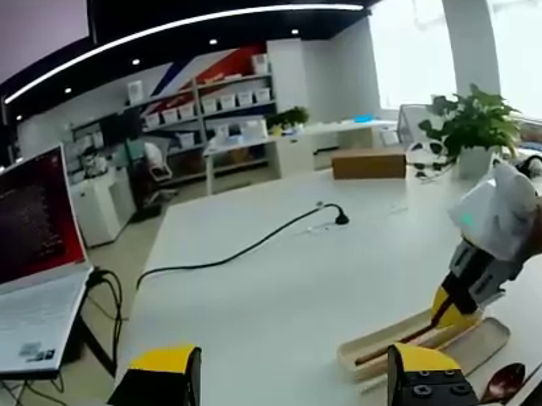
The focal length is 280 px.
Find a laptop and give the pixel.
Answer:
(24, 257)

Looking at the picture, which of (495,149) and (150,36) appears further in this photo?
(150,36)

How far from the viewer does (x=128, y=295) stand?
2.018 m

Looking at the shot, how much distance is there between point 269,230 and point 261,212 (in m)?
0.147

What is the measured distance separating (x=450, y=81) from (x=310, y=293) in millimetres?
3504

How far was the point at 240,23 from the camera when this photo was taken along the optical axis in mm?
4519

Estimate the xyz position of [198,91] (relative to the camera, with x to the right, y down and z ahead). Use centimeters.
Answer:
(-148.2, -220.7, 511.9)

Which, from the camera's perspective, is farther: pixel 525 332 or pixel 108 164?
pixel 108 164

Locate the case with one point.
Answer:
(383,342)

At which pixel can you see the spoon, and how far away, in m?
[505,378], 0.192 m

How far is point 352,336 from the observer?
1.158ft

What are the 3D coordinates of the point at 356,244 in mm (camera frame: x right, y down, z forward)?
(191, 93, 600)

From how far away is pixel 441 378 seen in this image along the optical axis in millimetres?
66

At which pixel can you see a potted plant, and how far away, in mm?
(472,127), 814 mm

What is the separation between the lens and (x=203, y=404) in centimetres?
28.4

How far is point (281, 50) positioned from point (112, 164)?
12.520 ft

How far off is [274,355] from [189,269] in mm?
355

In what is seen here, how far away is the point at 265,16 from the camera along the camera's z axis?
438.8cm

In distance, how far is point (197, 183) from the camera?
504.9 cm

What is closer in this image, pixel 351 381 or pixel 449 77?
pixel 351 381

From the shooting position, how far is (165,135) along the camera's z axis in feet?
17.005
